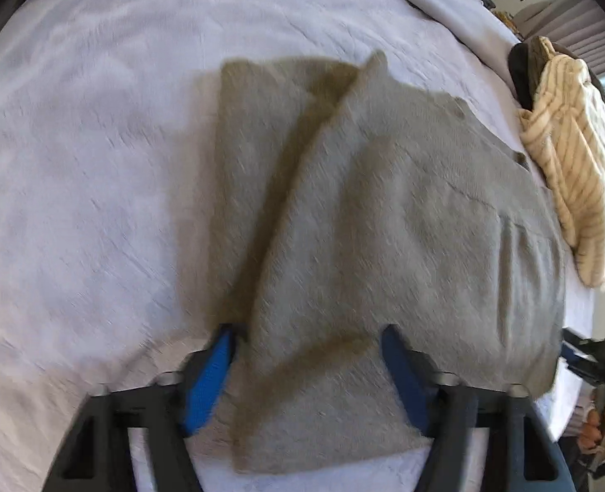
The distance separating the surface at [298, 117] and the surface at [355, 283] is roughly 0.102 meters.
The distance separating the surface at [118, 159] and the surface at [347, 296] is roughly 0.152 meters.
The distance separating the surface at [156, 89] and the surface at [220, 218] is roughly 0.099 meters.
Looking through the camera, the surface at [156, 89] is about 0.120 meters away.
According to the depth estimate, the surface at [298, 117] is 0.141 meters from the camera.
